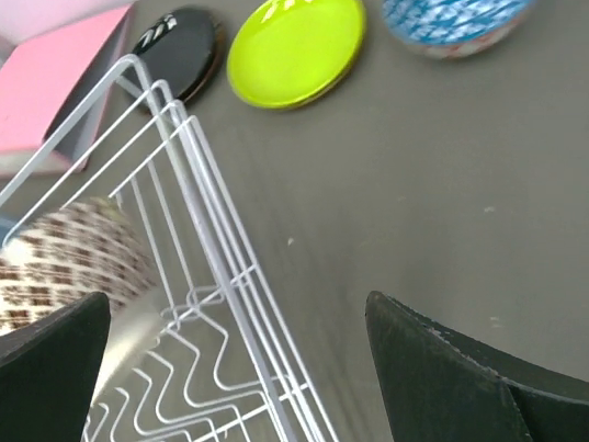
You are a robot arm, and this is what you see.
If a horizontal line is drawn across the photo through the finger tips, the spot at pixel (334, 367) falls below it.
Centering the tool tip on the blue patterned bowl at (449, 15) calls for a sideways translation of 7.2 inches right.
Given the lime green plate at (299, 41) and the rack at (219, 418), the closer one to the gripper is the rack.
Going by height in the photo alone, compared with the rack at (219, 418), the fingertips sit higher.
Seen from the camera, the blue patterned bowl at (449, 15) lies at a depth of 14.7 inches.
